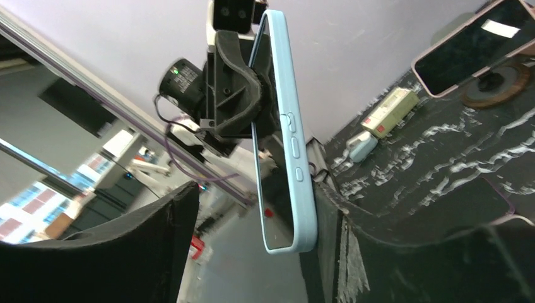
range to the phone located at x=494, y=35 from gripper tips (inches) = 18
